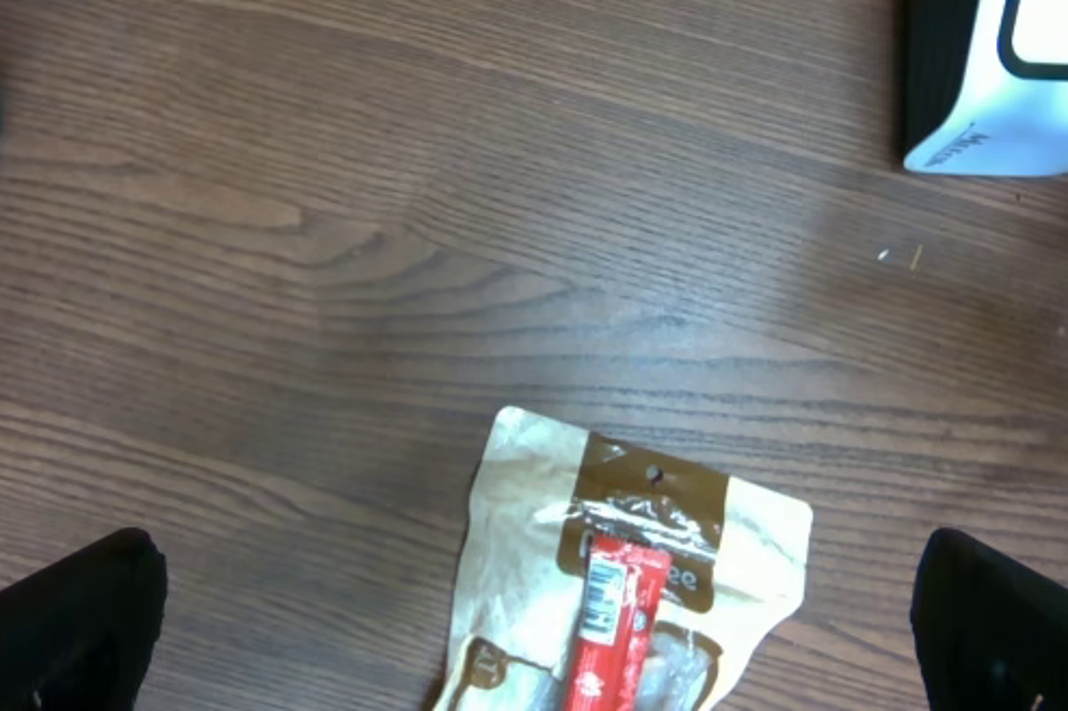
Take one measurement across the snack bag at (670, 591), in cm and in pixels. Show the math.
True size ≈ 15.2 cm
Edge pixels: (462, 557), (793, 612)
Size in pixels = √((793 - 462)² + (612 - 557)²) = 336 px
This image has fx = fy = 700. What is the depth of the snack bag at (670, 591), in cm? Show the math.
Depth = focal length × true size / size in pixels = 700 × 15.2 / 336 = 31.7 cm
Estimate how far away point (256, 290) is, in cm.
33.0
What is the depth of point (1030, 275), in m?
0.339
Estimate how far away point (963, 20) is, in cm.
28.3
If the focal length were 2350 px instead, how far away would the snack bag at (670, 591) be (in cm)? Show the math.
Depth = focal length × true size / size in pixels = 2350 × 15.2 / 336 = 106.3 cm
